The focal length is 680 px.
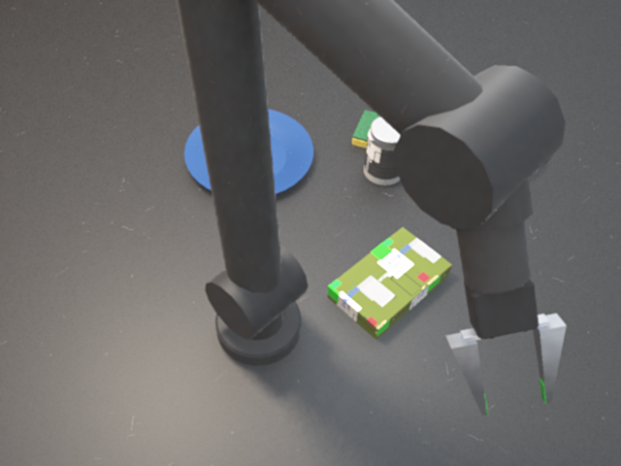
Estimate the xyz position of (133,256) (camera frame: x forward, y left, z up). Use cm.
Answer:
(125.7, 32.6, -4.4)

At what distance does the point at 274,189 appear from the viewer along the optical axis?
2.962ft

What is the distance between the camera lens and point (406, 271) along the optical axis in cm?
121.1

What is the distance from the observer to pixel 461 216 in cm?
62.7

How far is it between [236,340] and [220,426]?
0.454ft

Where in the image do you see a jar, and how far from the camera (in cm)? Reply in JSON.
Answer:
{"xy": [380, 153], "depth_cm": 131.7}

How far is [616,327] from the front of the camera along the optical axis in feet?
3.919

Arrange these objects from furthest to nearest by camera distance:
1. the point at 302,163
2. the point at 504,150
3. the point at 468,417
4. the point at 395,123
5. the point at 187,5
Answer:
the point at 302,163 → the point at 468,417 → the point at 187,5 → the point at 395,123 → the point at 504,150

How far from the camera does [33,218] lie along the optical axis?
4.284ft

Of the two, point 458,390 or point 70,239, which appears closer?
point 458,390

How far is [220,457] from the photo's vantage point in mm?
1029

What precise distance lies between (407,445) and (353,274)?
0.305m

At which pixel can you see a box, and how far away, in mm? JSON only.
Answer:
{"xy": [388, 282], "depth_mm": 1196}

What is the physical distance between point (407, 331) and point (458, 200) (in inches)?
23.41

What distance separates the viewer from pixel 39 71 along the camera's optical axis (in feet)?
5.181

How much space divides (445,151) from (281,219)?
0.752m

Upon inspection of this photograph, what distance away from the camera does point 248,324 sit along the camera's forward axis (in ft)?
3.332

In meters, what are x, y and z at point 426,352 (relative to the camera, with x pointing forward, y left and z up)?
(1.152, -0.196, -0.202)

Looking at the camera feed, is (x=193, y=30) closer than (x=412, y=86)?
No
